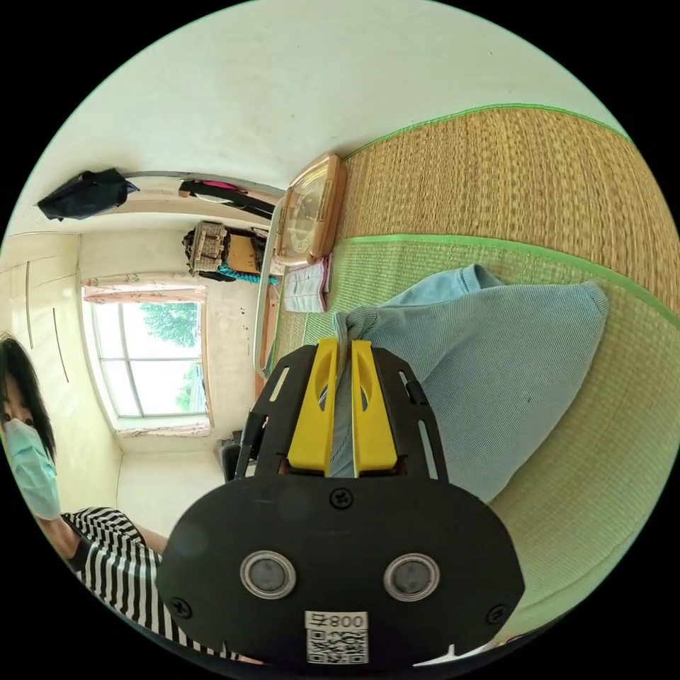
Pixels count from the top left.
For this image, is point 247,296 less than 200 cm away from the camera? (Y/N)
N
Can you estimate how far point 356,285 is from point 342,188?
33.3 cm
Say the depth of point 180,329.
271.1 cm
